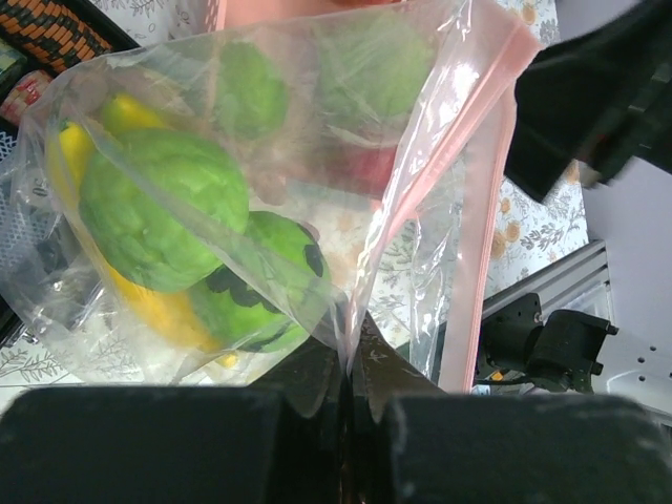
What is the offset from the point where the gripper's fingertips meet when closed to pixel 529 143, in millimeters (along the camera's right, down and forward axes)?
(88, -72, 62)

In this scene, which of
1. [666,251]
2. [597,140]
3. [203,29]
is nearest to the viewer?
[597,140]

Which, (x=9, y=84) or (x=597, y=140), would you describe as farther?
(x=9, y=84)

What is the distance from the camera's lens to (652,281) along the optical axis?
0.704m

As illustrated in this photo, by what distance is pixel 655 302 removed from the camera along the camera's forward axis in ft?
2.326

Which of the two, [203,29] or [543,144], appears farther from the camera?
[203,29]

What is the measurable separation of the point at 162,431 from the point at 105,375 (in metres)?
0.357

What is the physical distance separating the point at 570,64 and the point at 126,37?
290 millimetres

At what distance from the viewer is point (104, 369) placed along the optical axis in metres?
0.339

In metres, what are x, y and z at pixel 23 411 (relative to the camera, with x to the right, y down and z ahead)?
(-0.023, 0.012, 0.034)

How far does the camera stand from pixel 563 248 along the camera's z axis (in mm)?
682

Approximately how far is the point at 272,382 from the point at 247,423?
51 millimetres

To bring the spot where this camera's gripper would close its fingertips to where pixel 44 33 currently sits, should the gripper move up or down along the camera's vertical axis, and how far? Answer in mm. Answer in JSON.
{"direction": "up", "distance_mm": 159}

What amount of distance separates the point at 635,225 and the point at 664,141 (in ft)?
1.965

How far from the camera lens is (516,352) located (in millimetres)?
536

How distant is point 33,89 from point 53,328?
153 millimetres

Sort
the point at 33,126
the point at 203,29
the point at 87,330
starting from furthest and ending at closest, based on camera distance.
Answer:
the point at 203,29 → the point at 87,330 → the point at 33,126

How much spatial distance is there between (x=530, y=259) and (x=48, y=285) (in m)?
0.579

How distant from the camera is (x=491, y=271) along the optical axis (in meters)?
0.590

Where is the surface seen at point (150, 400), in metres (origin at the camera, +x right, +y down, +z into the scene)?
(-0.014, 0.011, 0.034)

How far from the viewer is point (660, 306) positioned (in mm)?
704

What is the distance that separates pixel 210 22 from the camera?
38.5cm

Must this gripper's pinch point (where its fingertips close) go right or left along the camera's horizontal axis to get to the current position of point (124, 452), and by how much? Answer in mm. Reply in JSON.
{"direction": "left", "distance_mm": 19}

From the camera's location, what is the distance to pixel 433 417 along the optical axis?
3.2cm

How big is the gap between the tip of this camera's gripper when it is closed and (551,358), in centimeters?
40.7

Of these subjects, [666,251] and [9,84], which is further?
[666,251]

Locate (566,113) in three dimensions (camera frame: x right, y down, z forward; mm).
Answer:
(104, -62, 198)
